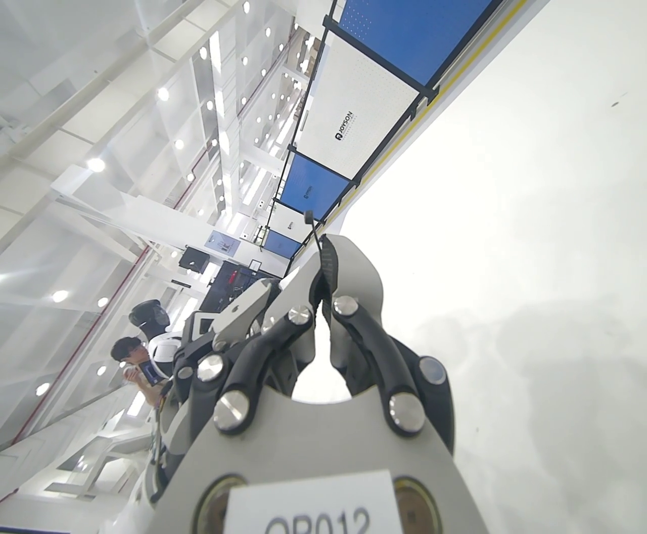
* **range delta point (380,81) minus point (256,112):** -3.80 m
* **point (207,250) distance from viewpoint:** 4.35 m
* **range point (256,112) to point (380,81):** 4.94 m
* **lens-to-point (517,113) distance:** 0.24 m
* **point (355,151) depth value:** 2.79 m
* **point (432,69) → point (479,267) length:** 2.41 m
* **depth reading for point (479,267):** 0.20 m
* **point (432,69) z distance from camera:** 1.90 m
